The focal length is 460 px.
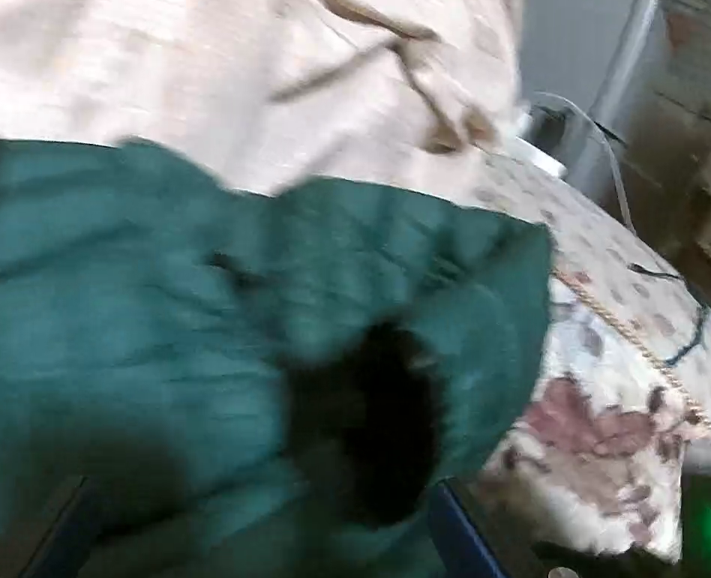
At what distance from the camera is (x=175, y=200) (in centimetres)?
28.4

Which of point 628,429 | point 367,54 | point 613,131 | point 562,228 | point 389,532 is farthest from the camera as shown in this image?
point 613,131

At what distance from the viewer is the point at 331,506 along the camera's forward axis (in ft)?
0.623

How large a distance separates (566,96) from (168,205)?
967 millimetres

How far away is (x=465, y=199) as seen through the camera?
0.550m

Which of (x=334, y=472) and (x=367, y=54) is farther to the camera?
(x=367, y=54)

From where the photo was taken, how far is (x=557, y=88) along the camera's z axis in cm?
90.0

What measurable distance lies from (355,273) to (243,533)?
6.97 inches

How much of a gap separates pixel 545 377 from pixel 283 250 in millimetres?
274

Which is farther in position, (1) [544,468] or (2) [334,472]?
(1) [544,468]

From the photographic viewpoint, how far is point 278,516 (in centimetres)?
17.7

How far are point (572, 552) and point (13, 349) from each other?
322 mm

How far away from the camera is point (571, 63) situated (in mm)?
898

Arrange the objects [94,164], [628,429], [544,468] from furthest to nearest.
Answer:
[628,429]
[544,468]
[94,164]

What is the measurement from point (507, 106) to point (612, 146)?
547 mm

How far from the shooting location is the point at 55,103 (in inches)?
10.31

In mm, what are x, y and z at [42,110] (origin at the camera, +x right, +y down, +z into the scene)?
(-209, -138, 255)

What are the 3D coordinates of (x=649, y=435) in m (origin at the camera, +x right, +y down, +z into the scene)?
(0.280, 0.117, 0.349)

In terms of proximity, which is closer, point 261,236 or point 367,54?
point 261,236

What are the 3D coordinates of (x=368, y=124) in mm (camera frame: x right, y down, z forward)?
(18, -162, 435)

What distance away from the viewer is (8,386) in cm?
16.5

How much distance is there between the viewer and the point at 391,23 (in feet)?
1.423

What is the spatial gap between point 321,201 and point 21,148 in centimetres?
20.3
